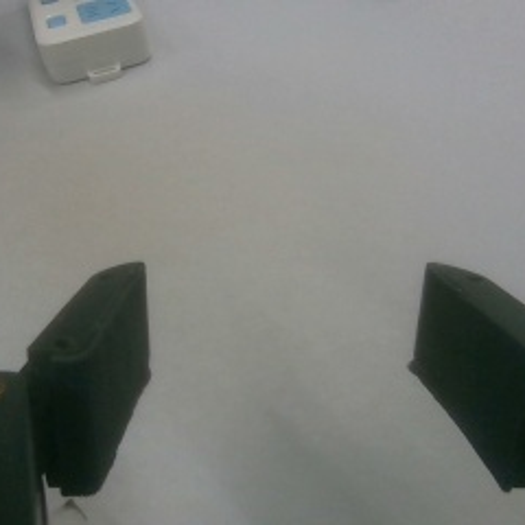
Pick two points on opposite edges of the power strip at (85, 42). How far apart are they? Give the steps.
Real size: about 7.1 cm
Edge pixels: (36, 42), (147, 42)
Size in pixels = 147 - 36 = 111 px
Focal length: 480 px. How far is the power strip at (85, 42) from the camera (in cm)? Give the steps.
Distance from the camera = focal length * real size / size in pixels = 480 * 7.1 / 111 = 30.7 cm
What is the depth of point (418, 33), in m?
0.333
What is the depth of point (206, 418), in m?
0.180
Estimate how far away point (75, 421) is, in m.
0.075
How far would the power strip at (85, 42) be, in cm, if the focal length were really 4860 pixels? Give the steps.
Distance from the camera = focal length * real size / size in pixels = 4860 * 7.1 / 111 = 310.9 cm
